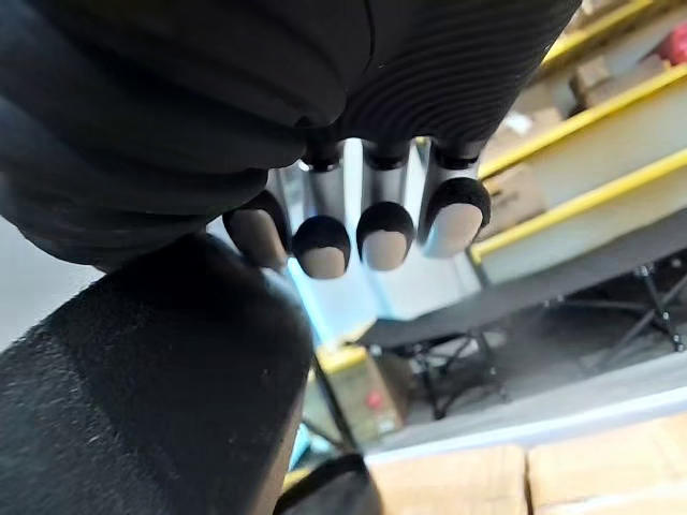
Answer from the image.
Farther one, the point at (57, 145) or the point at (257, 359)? When the point at (57, 145) and the point at (257, 359) are compared by camera distance, the farther is the point at (257, 359).
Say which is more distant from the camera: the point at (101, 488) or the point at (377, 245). For the point at (101, 488) versus the point at (377, 245), the deeper object is the point at (377, 245).
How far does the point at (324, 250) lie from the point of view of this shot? The point at (324, 250) lies at roughly 109 mm from the camera.
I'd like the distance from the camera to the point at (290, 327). The depth at the point at (290, 327) is 105 mm.
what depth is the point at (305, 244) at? The depth at the point at (305, 244) is 110 mm.
